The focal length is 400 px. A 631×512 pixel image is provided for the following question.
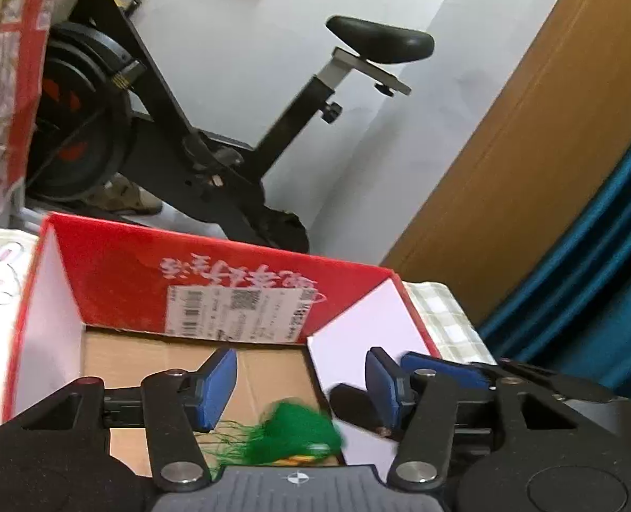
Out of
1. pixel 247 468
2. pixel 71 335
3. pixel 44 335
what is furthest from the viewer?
pixel 71 335

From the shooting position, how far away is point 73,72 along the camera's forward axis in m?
0.737

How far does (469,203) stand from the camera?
0.699 m

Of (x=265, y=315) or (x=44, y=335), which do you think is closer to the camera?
(x=44, y=335)

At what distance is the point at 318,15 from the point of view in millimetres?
995

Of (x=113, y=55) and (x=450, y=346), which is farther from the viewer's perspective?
(x=113, y=55)

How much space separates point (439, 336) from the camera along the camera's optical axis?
56.4cm

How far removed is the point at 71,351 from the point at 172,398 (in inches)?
9.00

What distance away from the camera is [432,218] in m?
0.743

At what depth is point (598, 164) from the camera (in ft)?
2.101

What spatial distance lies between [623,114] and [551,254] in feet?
1.141

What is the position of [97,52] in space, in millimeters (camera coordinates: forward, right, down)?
(725, -494, -470)

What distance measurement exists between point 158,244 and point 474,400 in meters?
0.241

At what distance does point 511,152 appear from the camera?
0.634 metres

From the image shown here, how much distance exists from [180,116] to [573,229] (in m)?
0.928

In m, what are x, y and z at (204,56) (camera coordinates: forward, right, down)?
(1.027, -0.320, -0.584)

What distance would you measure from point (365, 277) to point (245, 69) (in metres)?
0.935

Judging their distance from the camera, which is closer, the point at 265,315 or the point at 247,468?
the point at 247,468

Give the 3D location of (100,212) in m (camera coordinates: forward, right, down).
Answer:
(1.100, -0.663, -0.136)

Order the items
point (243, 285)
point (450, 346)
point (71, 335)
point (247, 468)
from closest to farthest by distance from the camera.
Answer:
point (247, 468) < point (71, 335) < point (243, 285) < point (450, 346)

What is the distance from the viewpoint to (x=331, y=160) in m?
1.285

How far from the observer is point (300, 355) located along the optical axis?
40.7cm

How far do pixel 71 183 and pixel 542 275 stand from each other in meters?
1.203
